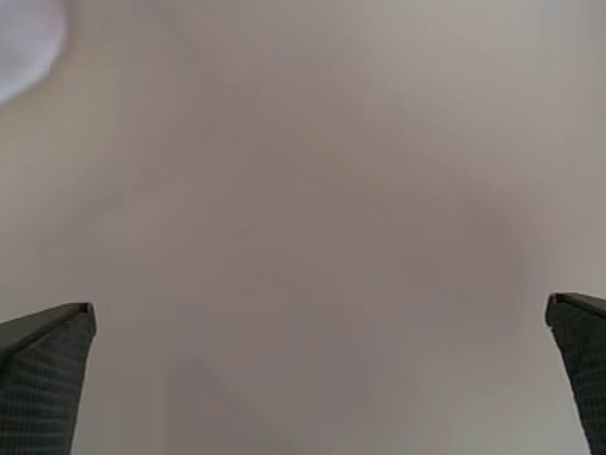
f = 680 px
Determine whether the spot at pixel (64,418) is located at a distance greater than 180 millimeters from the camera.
nope
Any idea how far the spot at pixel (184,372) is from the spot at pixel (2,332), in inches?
I get 1.3 inches.
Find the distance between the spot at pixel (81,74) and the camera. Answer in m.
About 0.124 meters.
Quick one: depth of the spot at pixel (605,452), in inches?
About 3.4 inches from the camera.
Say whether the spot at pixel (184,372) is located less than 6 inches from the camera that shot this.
yep
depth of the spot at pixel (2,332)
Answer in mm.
About 79 millimeters.
